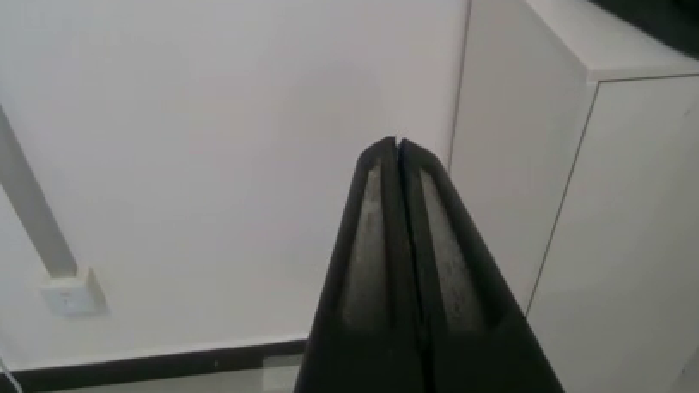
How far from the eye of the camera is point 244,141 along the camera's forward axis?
0.821 metres

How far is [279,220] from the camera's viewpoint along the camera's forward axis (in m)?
0.933

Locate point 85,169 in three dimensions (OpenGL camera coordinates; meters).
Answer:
(-0.384, 0.041, -0.815)

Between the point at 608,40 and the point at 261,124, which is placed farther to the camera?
the point at 261,124

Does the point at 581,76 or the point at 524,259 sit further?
the point at 524,259

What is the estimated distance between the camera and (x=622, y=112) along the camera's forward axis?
466 mm

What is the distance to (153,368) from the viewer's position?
114.2cm

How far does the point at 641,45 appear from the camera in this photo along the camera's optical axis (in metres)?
0.474

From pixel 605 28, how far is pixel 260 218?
0.598 metres

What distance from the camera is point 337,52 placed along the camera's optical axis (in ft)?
2.453

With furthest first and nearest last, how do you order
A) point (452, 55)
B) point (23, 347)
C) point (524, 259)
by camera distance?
1. point (23, 347)
2. point (452, 55)
3. point (524, 259)

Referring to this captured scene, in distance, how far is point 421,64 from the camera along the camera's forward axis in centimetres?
77.6

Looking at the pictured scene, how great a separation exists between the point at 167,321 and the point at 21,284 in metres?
0.256

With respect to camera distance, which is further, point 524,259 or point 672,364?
point 672,364

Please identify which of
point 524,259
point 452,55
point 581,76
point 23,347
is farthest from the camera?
point 23,347

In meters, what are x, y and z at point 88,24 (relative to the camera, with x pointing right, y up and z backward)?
(-0.318, 0.210, -0.679)

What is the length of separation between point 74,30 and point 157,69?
0.105 m

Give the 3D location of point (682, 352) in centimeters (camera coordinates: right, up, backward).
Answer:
(46.4, -21.7, -78.2)

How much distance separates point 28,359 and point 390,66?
0.892 metres

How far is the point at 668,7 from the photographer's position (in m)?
0.472

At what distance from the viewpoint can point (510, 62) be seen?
1.992 ft

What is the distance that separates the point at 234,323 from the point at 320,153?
43.6cm

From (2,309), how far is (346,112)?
0.705 m
